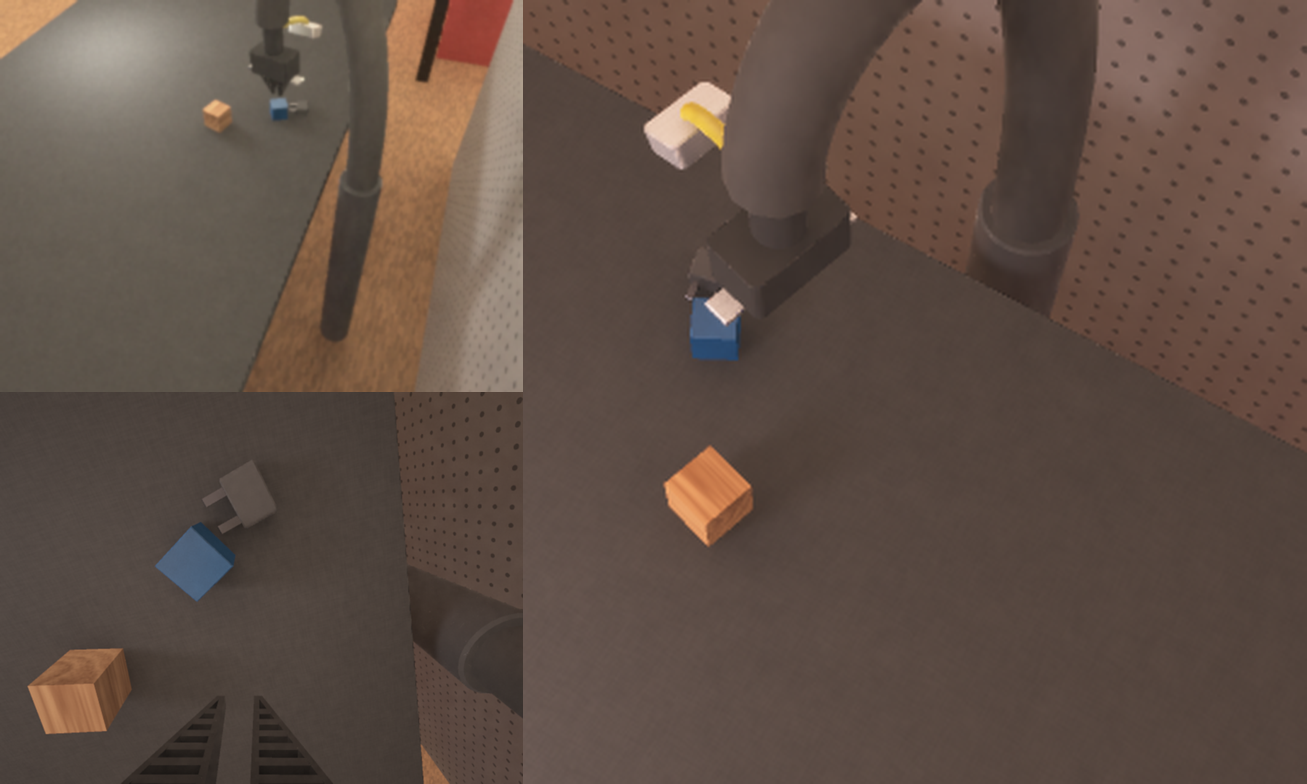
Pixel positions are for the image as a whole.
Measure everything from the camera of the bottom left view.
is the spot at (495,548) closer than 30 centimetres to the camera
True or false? False
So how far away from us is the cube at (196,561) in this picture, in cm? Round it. The depth is 17 centimetres.
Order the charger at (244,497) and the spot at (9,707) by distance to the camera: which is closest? The nearer one is the charger at (244,497).
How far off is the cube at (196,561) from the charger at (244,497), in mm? Straight line: 56 millimetres.
